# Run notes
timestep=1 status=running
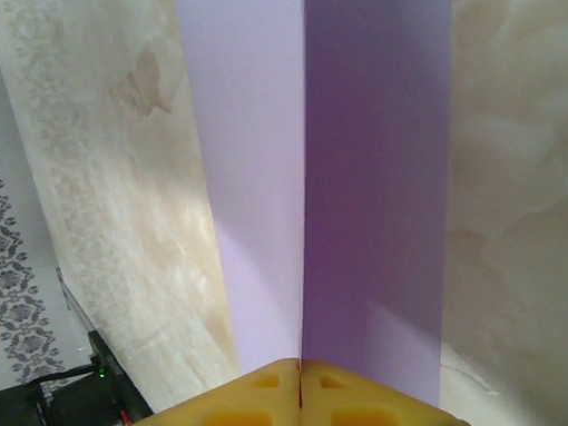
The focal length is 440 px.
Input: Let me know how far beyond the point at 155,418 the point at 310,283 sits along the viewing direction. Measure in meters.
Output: 0.040
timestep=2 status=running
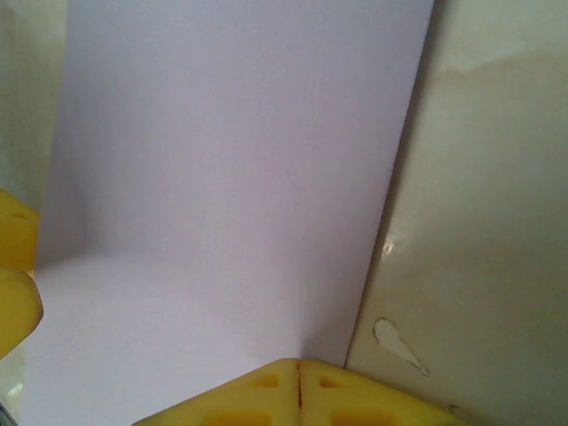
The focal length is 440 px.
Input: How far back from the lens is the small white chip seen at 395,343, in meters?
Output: 0.077
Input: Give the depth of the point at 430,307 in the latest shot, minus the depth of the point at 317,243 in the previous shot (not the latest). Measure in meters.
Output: -0.034
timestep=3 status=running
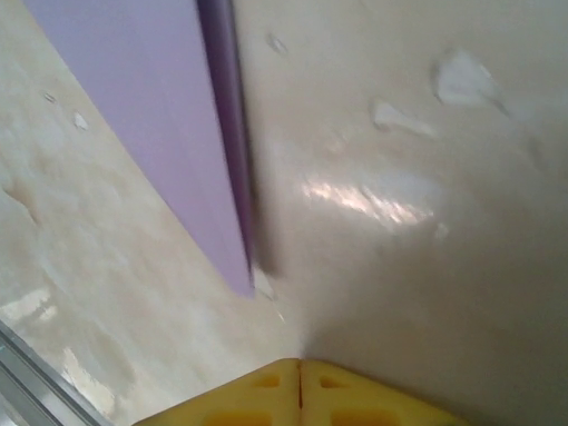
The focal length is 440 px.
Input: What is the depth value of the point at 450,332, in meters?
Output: 0.069
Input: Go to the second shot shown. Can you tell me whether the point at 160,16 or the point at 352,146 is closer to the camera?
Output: point at 352,146
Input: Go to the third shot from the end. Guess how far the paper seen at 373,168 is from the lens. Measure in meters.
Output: 0.091
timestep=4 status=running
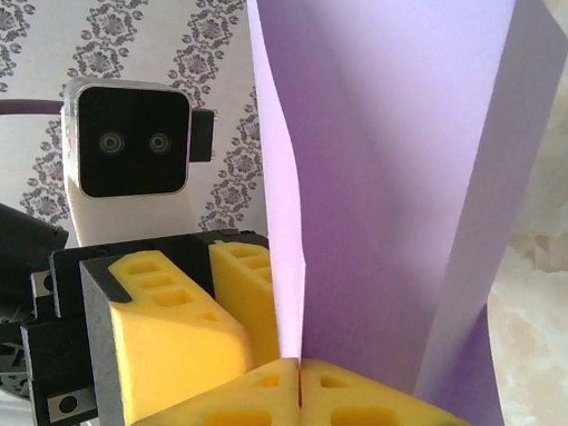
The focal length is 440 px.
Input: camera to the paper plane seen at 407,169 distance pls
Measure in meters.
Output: 0.106
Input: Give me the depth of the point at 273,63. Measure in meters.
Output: 0.126
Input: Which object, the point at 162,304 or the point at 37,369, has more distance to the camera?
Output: point at 37,369
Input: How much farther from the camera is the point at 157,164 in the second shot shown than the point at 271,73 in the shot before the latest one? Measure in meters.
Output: 0.030
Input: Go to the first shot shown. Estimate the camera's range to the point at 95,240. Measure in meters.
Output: 0.388
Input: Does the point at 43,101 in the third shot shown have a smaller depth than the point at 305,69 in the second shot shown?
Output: No
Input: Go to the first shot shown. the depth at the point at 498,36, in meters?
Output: 0.068
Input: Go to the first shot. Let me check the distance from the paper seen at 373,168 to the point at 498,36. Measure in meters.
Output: 0.033
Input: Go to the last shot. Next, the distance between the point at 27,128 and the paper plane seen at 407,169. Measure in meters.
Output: 0.697
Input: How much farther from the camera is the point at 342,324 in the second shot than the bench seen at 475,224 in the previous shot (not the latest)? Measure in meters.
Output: 0.021
